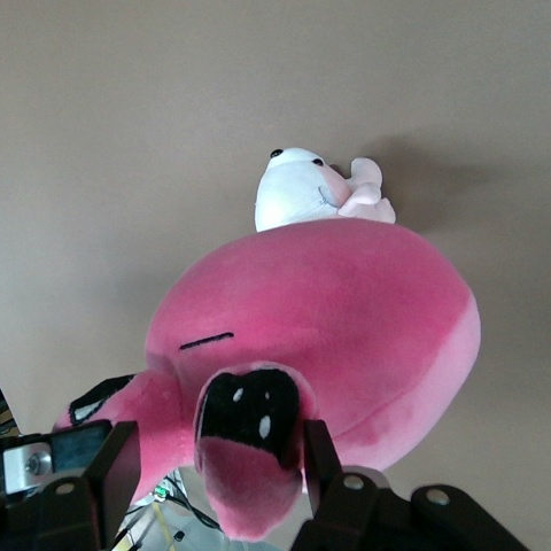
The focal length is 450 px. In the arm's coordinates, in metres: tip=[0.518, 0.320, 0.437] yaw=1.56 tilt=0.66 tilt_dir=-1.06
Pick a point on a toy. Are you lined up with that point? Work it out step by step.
Toy: at (340, 321)
Where the gripper would land if it went straight down: (220, 439)
Gap right in the image ≈ 0.023 m
Gap up in the image ≈ 0.031 m
Image right, in the arm's axes = (cos(yaw), sin(yaw)) = (cos(1.56), sin(1.56)) = (0.011, 1.000)
Image up, in the arm's axes = (-sin(yaw), cos(yaw)) = (-1.000, 0.011)
Move = gap right · image right + gap up · image up = 0.023 · (0.011, 1.000) + 0.031 · (-1.000, 0.011) = (-0.031, 0.023) m
New position = tip + move = (0.518, 0.320) + (-0.031, 0.023) = (0.487, 0.343) m
Distance to move = √((-0.031)² + 0.023²) = 0.039 m
Lined up (within 0.02 m)? 0.039 ≥ 0.02, so no
